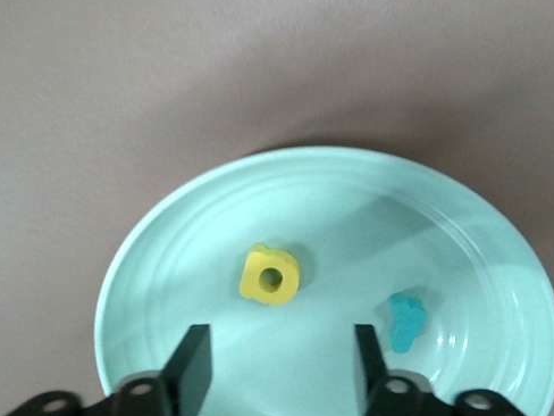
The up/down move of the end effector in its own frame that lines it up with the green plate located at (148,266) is 24mm up.
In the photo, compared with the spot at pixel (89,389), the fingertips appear higher.
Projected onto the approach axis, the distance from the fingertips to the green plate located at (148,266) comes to 23mm.
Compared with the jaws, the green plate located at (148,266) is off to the left.
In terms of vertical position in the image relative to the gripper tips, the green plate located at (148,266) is further up.
